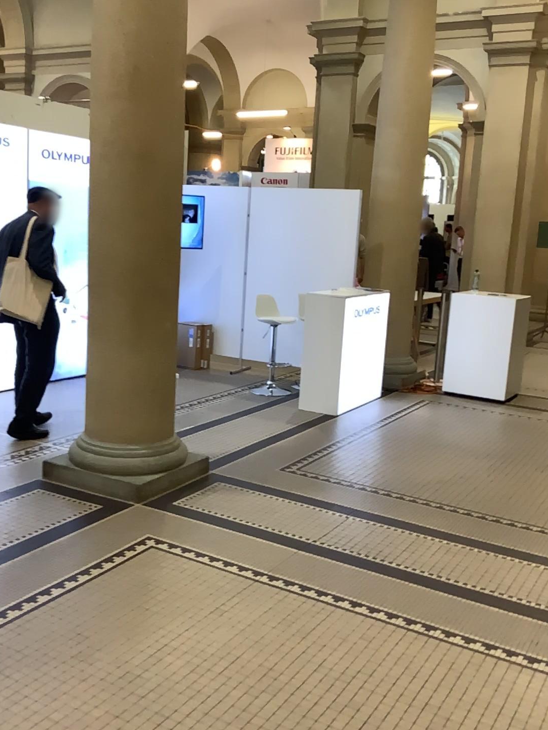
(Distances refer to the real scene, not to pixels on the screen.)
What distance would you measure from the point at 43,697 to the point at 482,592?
6.39ft

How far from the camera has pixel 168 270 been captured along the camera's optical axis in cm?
455

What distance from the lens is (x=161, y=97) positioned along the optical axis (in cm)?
435

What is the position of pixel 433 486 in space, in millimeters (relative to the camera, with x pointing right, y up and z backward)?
(979, -747, -5010)

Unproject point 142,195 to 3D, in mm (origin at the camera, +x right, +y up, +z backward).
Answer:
(-724, 932, -4399)

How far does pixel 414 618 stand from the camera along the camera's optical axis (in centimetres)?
334

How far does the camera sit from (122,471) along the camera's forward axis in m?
4.54

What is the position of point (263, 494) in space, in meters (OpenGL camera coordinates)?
(-0.06, -0.75, -4.70)

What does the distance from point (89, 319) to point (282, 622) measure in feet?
6.87

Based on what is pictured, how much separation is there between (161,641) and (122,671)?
24cm

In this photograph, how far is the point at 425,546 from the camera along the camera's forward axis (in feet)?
13.4

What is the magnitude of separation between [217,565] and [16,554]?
919mm

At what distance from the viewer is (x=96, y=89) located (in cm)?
421

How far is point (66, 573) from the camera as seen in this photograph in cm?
353

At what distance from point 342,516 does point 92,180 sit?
2.28 meters

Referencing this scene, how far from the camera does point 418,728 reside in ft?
8.59

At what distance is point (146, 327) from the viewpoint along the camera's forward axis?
4.54 metres

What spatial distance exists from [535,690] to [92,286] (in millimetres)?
2944
